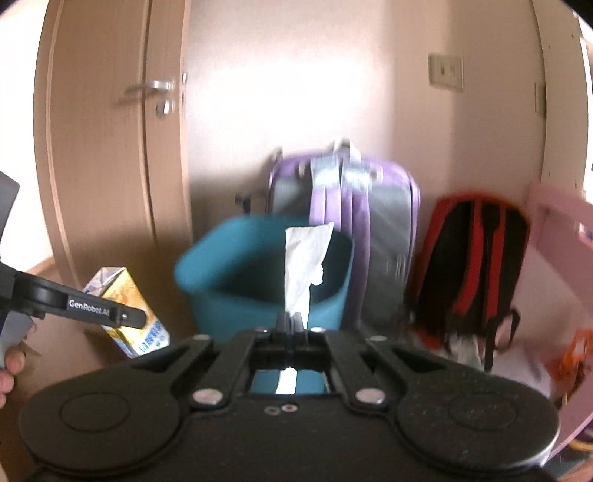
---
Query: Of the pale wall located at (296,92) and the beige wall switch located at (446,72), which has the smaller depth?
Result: Pretty sure it's the beige wall switch.
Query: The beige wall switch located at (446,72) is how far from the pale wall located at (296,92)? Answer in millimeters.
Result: I get 377mm.
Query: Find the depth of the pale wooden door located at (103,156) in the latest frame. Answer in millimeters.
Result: Somewhere near 733mm.
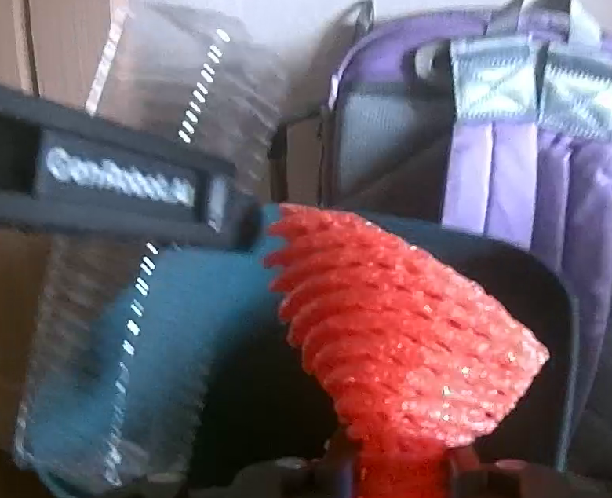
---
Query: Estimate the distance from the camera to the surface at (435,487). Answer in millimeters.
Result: 112mm.
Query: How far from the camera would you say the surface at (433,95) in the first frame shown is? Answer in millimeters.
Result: Depth: 500mm.
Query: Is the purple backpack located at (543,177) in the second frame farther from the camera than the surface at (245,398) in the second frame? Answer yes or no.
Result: No
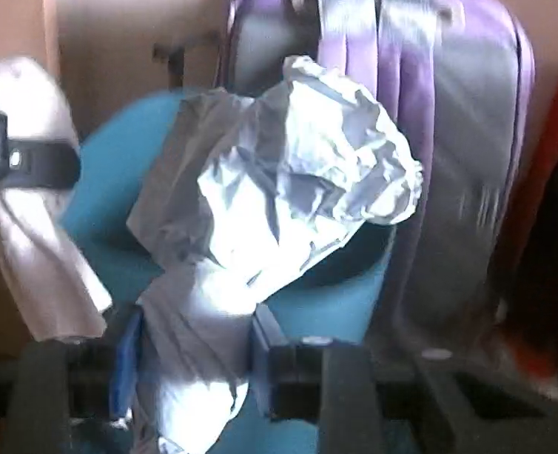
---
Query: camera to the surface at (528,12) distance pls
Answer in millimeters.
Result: About 569mm.
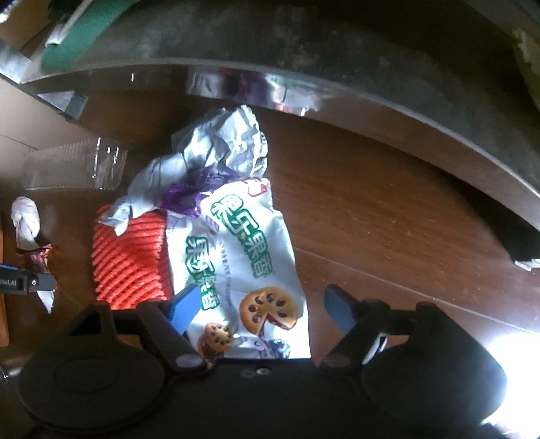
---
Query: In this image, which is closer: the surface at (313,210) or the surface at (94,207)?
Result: The surface at (313,210), by the look of it.
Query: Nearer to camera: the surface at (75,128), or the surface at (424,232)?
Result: The surface at (424,232) is nearer the lens.
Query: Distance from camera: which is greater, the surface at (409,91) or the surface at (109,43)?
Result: My answer is the surface at (109,43).
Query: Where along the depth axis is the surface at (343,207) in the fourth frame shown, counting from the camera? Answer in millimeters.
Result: That's 193mm.
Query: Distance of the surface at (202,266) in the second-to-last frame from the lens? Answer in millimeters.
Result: I'd say 121mm.
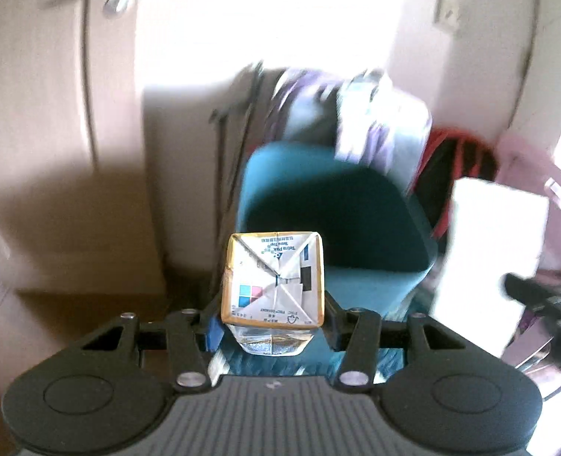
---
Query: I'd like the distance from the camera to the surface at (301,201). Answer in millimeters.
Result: Somewhere near 449mm.
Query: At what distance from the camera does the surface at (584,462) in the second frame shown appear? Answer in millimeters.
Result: It's 456mm away.
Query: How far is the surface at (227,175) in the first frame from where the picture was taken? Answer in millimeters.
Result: Roughly 785mm from the viewpoint.
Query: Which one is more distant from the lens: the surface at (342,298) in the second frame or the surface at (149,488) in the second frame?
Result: The surface at (342,298) in the second frame, by depth.
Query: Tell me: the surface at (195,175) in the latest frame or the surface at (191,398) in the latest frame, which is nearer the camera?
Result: Closer: the surface at (191,398) in the latest frame
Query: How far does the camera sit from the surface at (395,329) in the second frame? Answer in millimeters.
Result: Roughly 126mm from the viewpoint.
